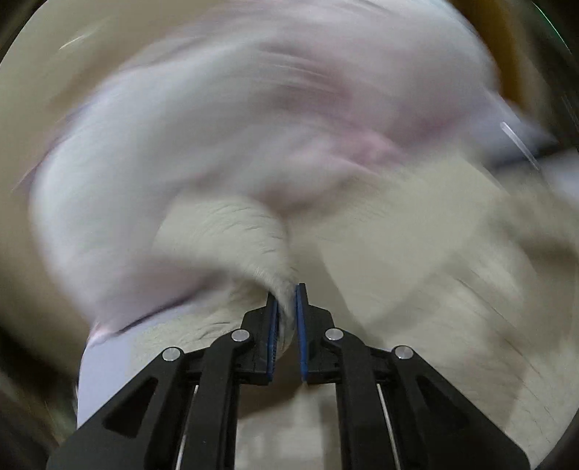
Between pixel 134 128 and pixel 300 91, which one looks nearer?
pixel 134 128

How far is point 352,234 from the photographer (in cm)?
22.7

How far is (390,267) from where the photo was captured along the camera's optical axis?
18.3 cm

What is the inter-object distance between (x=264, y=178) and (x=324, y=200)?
6.8 centimetres

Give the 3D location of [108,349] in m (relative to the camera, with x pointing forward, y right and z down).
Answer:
(0.249, -0.301, 0.191)

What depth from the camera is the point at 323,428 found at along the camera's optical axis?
11.5cm

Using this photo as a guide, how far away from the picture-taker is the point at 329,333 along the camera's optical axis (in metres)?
0.077

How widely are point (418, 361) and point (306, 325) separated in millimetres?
46

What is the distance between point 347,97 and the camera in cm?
24.8

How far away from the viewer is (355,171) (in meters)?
0.246

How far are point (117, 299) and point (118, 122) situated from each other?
0.706ft

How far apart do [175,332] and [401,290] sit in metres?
0.225

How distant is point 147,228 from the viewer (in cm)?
20.4

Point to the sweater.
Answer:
(230,231)

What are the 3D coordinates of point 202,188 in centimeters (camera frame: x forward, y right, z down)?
(20.8, -8.6, -4.6)

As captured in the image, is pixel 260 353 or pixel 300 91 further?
pixel 300 91

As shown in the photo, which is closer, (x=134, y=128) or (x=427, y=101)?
(x=134, y=128)

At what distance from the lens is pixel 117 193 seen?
190mm
